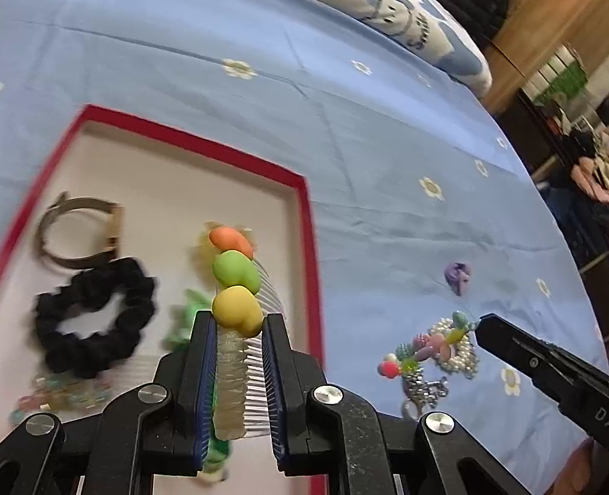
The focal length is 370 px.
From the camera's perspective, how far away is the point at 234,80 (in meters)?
0.42

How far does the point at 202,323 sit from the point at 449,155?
2.240ft

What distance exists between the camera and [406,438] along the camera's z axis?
0.07 metres

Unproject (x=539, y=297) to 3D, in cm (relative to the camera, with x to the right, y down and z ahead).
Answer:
(43.9, 9.4, 58.2)

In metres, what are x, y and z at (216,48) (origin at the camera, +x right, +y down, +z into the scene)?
(-0.111, -0.272, 0.444)

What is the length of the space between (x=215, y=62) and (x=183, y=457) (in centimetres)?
46.4

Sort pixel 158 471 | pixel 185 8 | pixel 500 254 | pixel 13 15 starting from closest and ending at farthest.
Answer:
pixel 158 471
pixel 13 15
pixel 185 8
pixel 500 254

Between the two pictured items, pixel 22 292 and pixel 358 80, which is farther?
pixel 358 80

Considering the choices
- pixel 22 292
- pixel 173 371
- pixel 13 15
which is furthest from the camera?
pixel 13 15

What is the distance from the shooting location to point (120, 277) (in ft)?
0.68

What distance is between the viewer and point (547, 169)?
1776 mm

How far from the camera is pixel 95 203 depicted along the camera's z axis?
229 mm

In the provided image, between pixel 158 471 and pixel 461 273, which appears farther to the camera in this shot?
pixel 461 273

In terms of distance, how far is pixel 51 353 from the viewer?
0.517ft

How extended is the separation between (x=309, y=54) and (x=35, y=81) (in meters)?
0.46

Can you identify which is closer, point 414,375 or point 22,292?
point 22,292

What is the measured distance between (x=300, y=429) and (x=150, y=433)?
0.03 m

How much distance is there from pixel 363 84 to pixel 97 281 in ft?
1.95

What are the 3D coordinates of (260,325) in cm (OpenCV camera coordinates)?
(-1.4, 2.6, 12.0)

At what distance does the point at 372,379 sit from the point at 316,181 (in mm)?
212

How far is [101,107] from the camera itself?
26.2 centimetres

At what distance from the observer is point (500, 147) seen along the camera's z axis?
964mm

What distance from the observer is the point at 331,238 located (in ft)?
1.18
